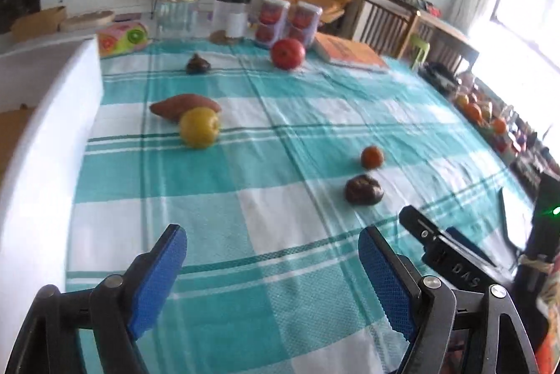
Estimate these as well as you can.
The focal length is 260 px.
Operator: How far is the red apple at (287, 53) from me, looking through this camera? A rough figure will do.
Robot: 47 cm
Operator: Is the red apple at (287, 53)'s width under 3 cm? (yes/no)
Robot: No
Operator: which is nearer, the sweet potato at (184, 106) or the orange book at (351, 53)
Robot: The sweet potato
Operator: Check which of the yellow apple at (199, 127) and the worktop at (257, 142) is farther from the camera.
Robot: The worktop
